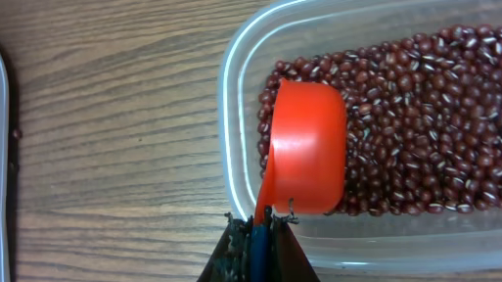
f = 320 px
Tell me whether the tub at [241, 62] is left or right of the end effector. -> Left.
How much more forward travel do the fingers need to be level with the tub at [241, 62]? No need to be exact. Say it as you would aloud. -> Three inches.
